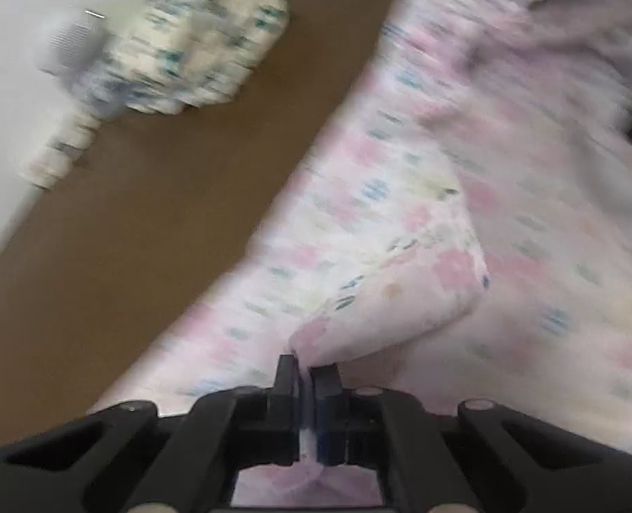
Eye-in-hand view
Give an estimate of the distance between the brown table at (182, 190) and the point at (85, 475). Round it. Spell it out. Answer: twenty-nine centimetres
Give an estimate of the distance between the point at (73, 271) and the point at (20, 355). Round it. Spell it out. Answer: eight centimetres
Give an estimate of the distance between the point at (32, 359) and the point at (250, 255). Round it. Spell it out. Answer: twenty-two centimetres
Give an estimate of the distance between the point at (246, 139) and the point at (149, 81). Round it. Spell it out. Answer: fifteen centimetres
